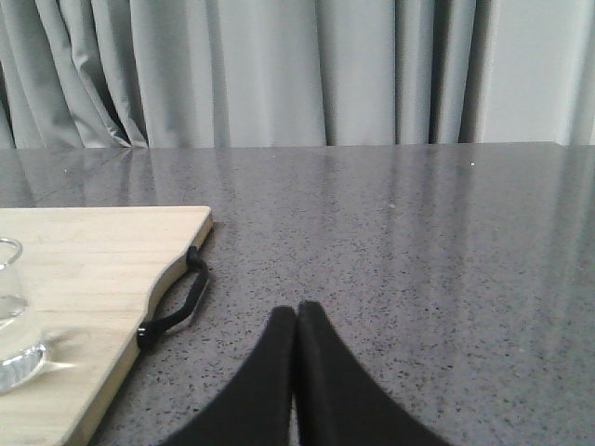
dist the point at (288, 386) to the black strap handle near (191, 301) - 22.6 cm.
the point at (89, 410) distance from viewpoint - 20.5 cm.
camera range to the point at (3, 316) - 21.4 cm.
